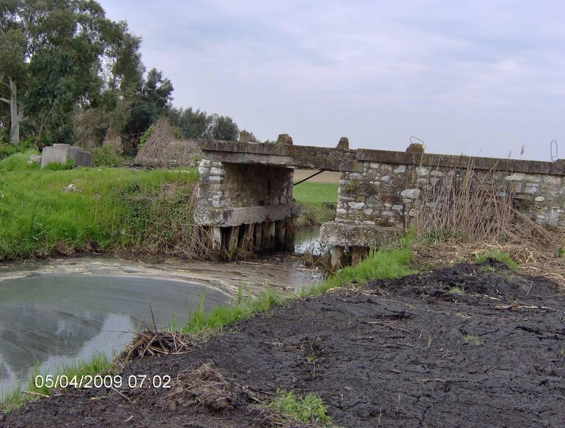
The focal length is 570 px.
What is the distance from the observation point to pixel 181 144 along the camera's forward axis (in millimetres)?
17516

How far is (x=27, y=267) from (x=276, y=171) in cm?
651

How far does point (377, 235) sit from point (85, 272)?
538 cm

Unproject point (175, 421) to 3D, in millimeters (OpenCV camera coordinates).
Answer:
(-677, 1307, 3584)

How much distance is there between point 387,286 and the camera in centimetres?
739

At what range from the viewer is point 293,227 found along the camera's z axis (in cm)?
1585

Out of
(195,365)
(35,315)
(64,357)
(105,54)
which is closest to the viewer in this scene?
(195,365)

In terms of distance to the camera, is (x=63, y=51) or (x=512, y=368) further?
(x=63, y=51)

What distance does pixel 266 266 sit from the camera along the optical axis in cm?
1226

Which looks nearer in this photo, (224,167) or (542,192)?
(542,192)

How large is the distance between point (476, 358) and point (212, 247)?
8293 mm

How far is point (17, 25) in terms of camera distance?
27.1 m

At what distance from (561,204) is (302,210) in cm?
1086

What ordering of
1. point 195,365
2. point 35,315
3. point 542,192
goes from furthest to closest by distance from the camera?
1. point 542,192
2. point 35,315
3. point 195,365

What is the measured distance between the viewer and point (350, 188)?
10586mm

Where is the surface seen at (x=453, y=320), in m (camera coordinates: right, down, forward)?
(1.75, 1.09, 5.80)

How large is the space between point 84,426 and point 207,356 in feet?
4.38

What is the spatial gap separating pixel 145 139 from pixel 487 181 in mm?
13388

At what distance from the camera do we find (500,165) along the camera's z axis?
10117mm

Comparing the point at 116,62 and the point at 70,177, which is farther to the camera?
the point at 116,62

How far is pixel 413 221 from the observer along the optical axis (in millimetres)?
10281

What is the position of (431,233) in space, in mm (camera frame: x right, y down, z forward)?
(2593, 342, 9906)

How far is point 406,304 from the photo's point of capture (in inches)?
255
